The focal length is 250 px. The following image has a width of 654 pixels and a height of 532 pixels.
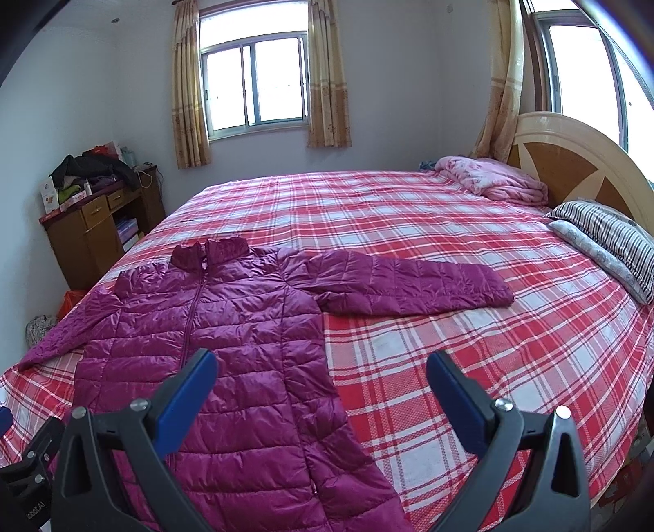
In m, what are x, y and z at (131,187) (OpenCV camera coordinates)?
(-1.519, -0.748, 1.463)

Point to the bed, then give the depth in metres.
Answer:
[490,368], 0.250 metres

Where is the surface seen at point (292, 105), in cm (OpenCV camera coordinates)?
(-25.6, -156.5, 182.1)

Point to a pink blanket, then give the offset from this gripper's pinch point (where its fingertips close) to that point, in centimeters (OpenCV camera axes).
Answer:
(494,180), offset (79.2, -49.6, 74.1)

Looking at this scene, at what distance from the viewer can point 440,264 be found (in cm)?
44.7

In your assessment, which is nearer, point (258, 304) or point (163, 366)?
point (163, 366)

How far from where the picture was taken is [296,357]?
28.3 cm

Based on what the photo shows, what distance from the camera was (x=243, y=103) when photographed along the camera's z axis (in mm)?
1744

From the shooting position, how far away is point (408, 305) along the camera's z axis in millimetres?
365

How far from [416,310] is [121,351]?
458mm

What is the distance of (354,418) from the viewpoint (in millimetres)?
234

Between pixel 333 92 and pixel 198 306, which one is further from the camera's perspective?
pixel 333 92

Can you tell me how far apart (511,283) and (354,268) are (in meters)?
0.328

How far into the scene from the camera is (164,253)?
0.570 meters

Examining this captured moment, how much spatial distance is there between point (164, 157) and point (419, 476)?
265.2cm

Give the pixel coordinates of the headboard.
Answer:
(580,163)

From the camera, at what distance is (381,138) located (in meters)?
1.922

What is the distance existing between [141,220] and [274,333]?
2193 millimetres

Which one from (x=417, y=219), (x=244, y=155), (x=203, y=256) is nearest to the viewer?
(x=203, y=256)

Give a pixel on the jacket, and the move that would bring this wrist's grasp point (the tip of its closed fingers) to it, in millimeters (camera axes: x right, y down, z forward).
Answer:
(229, 327), offset (-133, 30, 208)

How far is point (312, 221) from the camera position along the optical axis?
68.2 cm
